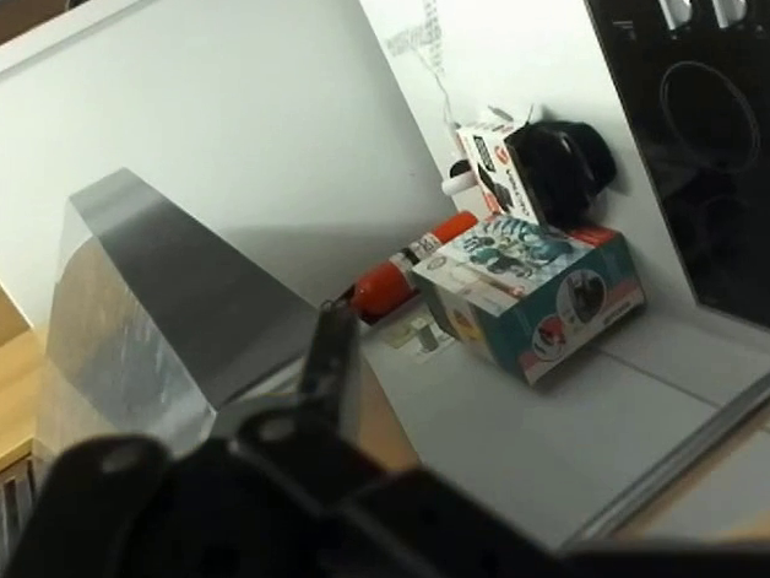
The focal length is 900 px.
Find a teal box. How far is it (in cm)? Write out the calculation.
Pixel: (529, 285)
Opposite edges: (456, 338), (604, 229)
Size in pixels = √((604 - 456)² + (338 - 229)²) = 184 px
True size ≈ 29.0 cm
Distance = focal length · true size / size in pixels = 900 · 29.0 / 184 = 141.8 cm
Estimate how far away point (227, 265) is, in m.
0.62
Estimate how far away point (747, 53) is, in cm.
94.3
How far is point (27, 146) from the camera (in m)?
1.54
